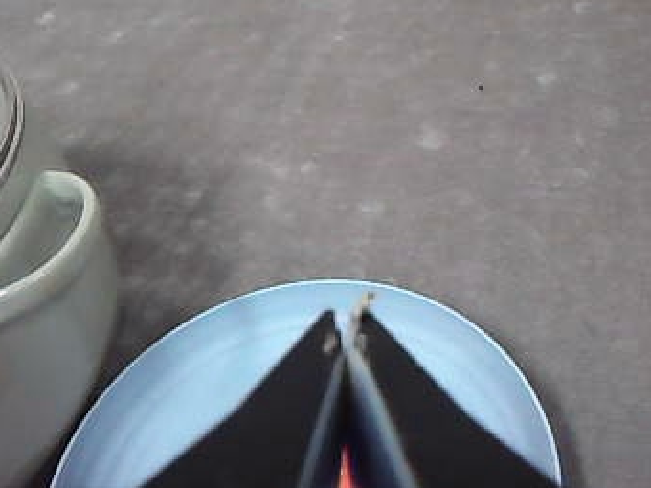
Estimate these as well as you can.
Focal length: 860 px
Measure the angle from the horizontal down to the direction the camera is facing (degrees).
45

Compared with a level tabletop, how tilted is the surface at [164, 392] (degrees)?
40

